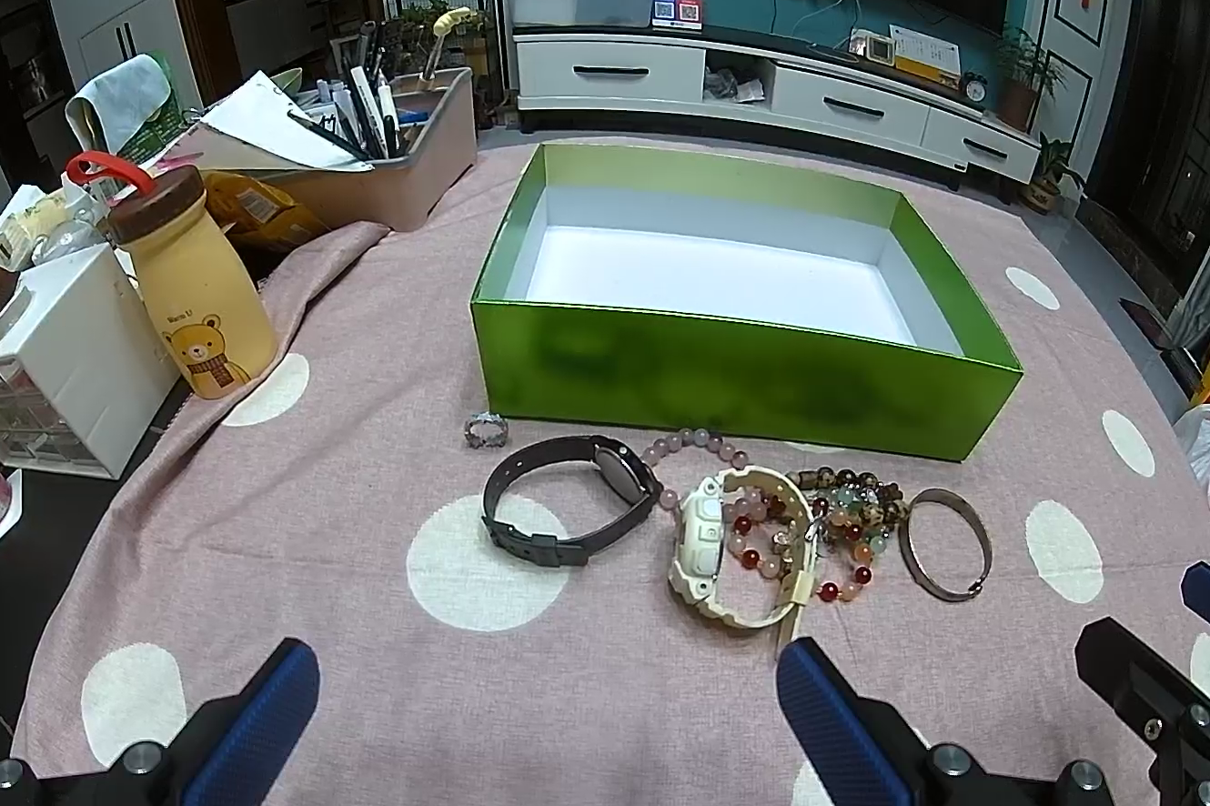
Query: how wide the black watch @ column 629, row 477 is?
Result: 69 millimetres
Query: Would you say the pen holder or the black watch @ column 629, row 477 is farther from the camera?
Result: the pen holder
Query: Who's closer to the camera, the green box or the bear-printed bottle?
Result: the bear-printed bottle
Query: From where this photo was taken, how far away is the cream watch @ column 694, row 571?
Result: 200 millimetres
